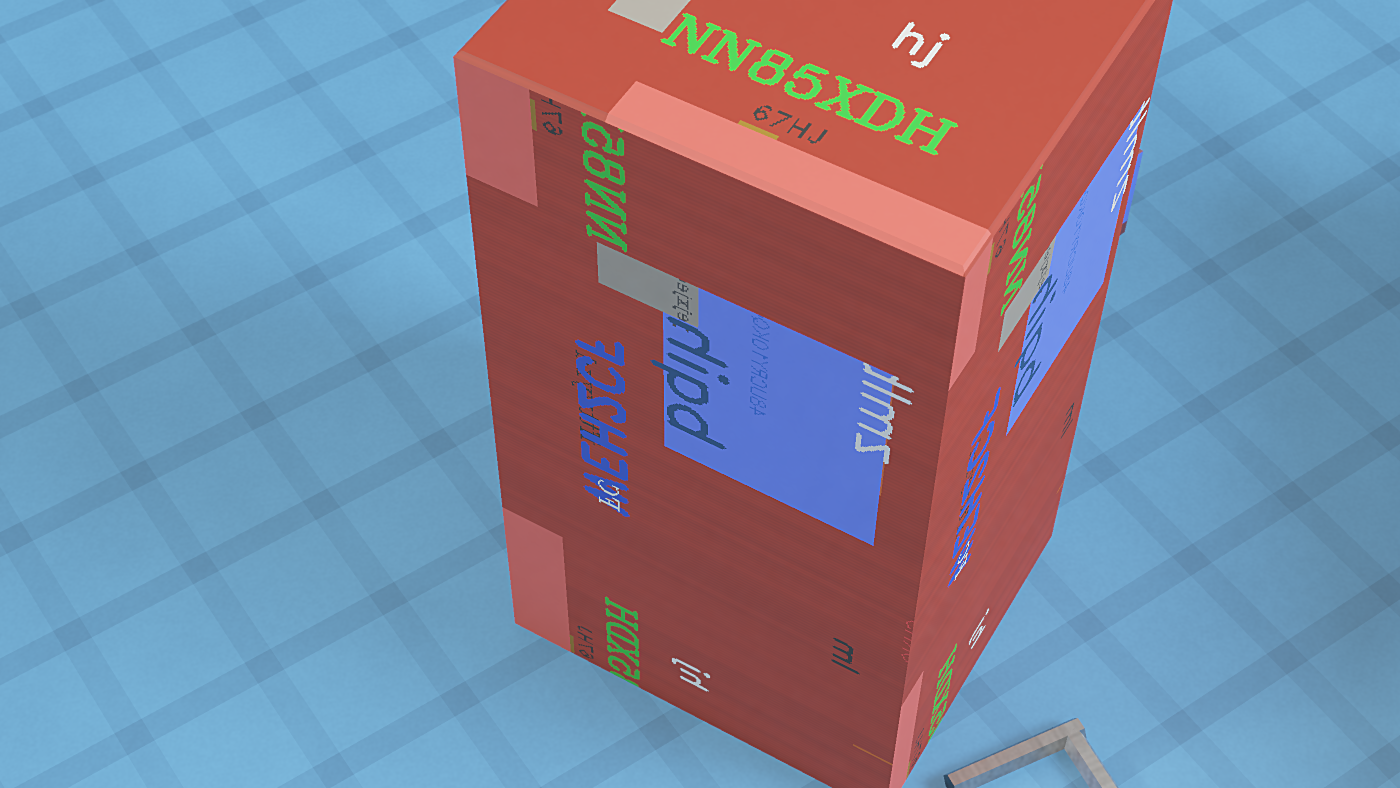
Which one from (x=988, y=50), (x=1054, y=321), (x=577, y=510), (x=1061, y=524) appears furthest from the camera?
(x=1061, y=524)

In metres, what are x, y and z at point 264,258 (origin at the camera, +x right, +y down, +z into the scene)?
(-0.083, -0.026, 0.432)

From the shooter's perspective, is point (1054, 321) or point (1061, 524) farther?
point (1061, 524)

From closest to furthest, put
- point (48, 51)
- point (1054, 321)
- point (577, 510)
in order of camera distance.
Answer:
1. point (1054, 321)
2. point (577, 510)
3. point (48, 51)

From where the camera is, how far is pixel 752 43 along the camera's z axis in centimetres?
27.9

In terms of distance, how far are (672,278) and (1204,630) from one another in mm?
141

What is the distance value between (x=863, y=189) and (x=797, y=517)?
0.06m

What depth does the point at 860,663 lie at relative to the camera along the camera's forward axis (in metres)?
0.33

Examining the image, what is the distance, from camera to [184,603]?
384 mm

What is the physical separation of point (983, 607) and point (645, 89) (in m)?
0.12

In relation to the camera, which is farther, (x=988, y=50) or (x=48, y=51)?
(x=48, y=51)

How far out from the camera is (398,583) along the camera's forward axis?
1.270 feet

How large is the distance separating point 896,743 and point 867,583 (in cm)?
3.9

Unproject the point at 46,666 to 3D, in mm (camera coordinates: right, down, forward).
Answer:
(-108, 45, 377)

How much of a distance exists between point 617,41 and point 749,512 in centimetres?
7.3

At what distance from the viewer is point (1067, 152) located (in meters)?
0.28

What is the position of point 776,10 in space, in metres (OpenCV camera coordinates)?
(0.010, -0.048, 0.283)

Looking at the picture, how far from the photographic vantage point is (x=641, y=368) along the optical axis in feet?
1.00

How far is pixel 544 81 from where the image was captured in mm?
275

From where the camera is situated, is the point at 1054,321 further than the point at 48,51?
No

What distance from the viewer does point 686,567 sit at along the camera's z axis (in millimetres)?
337

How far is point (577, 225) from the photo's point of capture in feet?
0.95

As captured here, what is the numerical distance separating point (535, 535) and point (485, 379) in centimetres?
6.5
